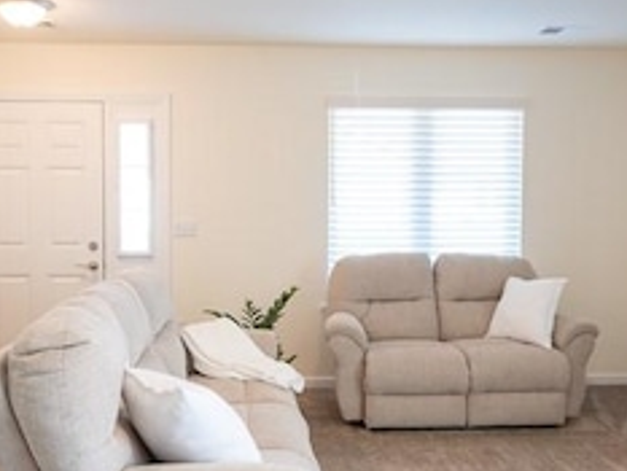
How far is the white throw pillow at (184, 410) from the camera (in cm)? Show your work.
Edges: (124, 373), (260, 461)
Physical size ~ 44.5 cm
Size in pixels = sqrt((260 - 124)**2 + (461 - 373)**2) = 162 px
Focal length ~ 700 px
Depth = focal length * physical size / size in pixels = 700 * 44.5 / 162 = 192.3 cm
